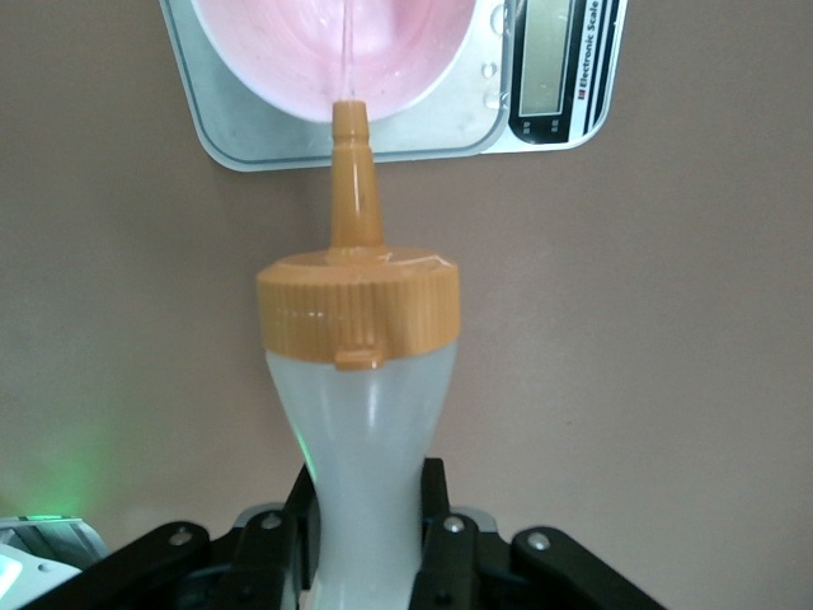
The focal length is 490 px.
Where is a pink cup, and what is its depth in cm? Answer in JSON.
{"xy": [281, 45], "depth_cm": 16.3}
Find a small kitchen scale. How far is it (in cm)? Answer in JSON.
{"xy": [526, 88], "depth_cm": 23.8}
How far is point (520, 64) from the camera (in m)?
0.232
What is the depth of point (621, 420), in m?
0.398
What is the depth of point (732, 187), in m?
0.292
